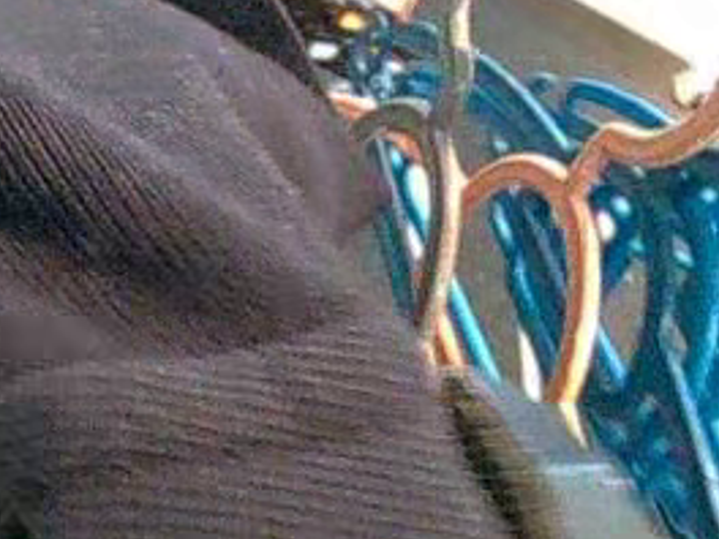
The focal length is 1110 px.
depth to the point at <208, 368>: 7.1 cm.
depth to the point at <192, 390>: 6.9 cm.
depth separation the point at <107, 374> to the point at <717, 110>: 14.3 cm.
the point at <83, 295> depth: 7.4 cm.
